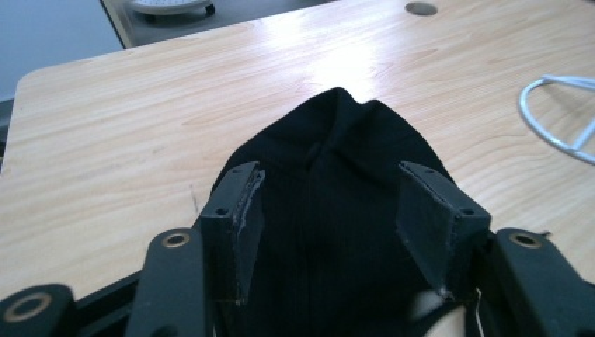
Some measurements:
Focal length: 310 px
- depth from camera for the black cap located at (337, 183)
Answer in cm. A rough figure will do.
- 25 centimetres.
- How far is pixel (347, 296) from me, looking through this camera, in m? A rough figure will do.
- 0.20 metres.
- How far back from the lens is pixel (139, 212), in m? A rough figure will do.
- 0.24 metres.
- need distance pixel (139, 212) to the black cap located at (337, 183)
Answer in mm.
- 160 millimetres.
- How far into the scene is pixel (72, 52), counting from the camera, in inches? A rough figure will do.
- 43 inches.
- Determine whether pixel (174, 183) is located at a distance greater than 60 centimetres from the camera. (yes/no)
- No.
